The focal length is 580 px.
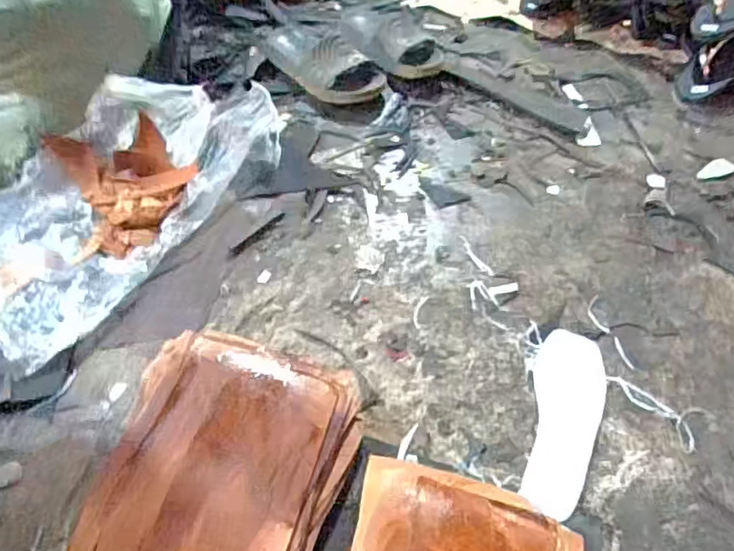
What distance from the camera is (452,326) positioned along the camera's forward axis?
75.1 centimetres

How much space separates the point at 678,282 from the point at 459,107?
46.3 cm

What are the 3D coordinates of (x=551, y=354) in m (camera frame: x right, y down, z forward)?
(0.229, 0.099, 0.731)

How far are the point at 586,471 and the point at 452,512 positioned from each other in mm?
184

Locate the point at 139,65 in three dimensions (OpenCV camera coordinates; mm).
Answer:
(-368, -339, 928)

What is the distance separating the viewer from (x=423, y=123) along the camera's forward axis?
3.289ft

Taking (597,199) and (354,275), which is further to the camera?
(597,199)

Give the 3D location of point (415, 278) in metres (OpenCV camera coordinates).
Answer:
(0.066, 0.005, 0.796)

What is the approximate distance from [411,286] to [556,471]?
0.950ft

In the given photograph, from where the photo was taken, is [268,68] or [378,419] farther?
[268,68]

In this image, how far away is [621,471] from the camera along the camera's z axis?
2.111ft

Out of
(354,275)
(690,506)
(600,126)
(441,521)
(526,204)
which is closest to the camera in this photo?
(441,521)

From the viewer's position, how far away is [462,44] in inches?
46.32

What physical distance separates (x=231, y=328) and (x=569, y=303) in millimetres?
447

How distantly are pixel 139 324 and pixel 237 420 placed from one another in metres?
0.26

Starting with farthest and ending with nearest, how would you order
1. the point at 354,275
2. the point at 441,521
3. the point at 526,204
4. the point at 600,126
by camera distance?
1. the point at 600,126
2. the point at 526,204
3. the point at 354,275
4. the point at 441,521

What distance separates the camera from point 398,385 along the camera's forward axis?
70.4 centimetres

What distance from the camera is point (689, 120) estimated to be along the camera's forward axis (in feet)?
3.46

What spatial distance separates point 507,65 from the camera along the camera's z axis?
1140 mm

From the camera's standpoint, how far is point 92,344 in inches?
29.24

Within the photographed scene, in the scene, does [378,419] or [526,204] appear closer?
[378,419]

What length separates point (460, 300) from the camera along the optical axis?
777mm

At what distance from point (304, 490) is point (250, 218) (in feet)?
1.41
